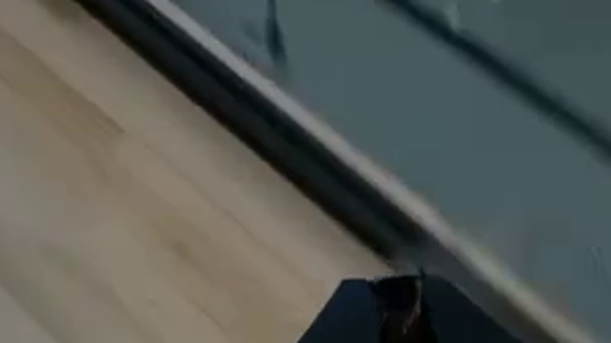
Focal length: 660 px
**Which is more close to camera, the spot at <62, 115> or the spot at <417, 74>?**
spot at <62, 115>

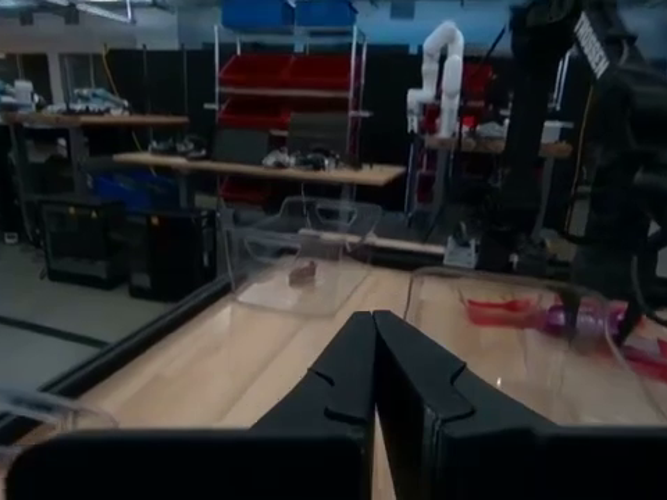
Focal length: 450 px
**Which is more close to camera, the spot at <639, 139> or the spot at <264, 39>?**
spot at <639, 139>

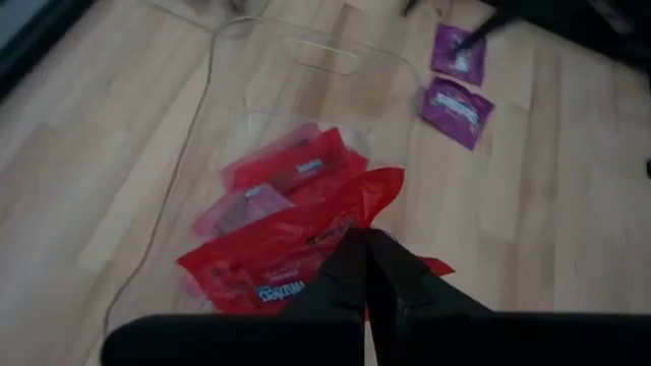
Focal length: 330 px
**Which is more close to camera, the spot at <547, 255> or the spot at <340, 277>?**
spot at <340, 277>

